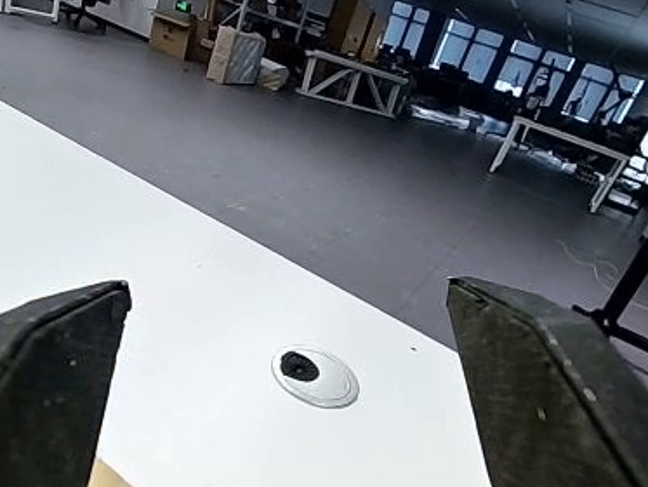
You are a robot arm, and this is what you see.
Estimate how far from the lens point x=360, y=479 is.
Point x=360, y=479 appears at a camera distance of 10.4 inches.
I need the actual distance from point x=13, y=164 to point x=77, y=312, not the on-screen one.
Point x=13, y=164 and point x=77, y=312 are 18.0 inches apart.
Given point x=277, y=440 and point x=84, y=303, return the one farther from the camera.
Of point x=277, y=440 and point x=84, y=303, the more distant from the viewpoint is point x=277, y=440.
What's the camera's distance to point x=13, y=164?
The distance from the camera to point x=13, y=164 comes out to 18.0 inches.
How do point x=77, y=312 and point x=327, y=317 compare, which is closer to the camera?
Of point x=77, y=312 and point x=327, y=317, the one in front from the camera's view is point x=77, y=312.
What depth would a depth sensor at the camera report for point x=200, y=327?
Along the camera's viewing axis, point x=200, y=327 is 13.1 inches out.
